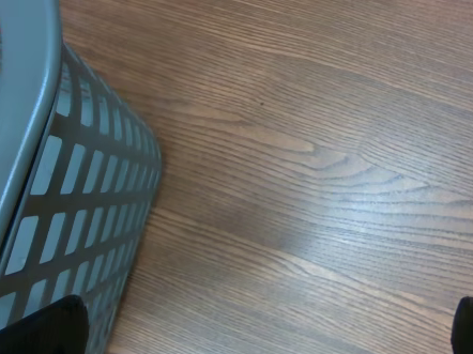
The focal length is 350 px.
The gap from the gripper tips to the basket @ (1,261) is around 11.6 centimeters.
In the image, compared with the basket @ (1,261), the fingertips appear lower.
